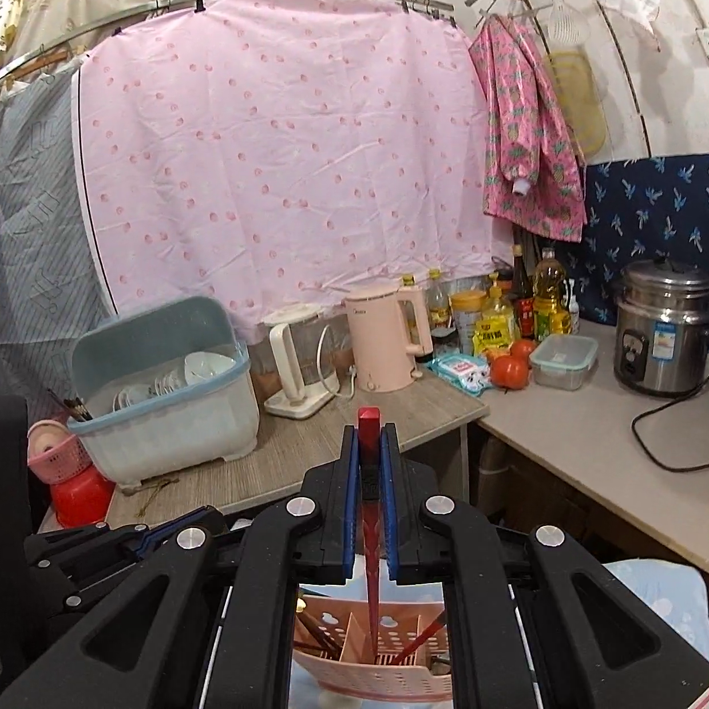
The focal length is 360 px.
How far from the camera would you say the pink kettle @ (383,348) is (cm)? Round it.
About 80 cm
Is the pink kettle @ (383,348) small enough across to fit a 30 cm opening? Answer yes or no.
Yes
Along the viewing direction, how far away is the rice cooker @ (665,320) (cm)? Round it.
About 51 cm
